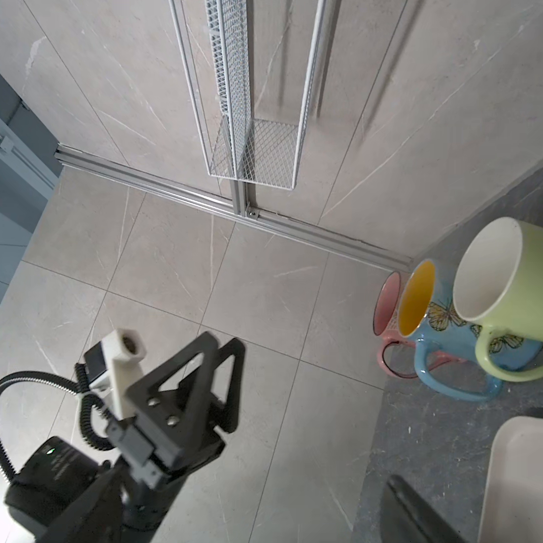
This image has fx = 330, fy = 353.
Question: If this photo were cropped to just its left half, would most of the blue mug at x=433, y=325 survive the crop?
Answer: no

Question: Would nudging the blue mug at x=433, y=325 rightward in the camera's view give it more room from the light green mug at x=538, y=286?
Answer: no

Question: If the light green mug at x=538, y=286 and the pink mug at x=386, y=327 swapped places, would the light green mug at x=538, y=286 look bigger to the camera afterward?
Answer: no

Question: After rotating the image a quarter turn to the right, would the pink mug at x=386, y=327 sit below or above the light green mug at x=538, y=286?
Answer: above

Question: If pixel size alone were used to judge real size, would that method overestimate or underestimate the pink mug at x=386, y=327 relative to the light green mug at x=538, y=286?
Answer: underestimate

